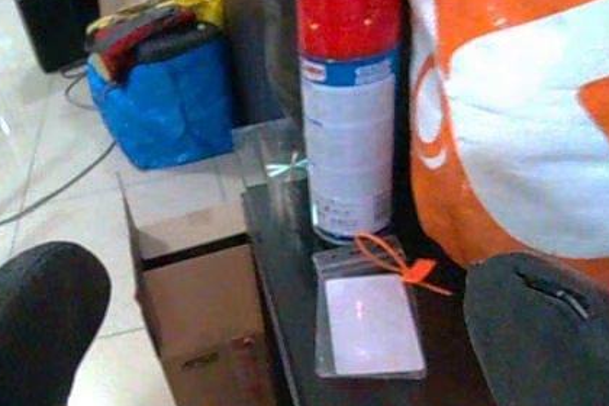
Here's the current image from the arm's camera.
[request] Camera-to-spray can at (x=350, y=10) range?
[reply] Approx. 326mm
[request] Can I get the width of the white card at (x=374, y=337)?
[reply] Approx. 54mm
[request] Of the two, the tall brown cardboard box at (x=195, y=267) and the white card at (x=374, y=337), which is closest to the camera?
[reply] The white card
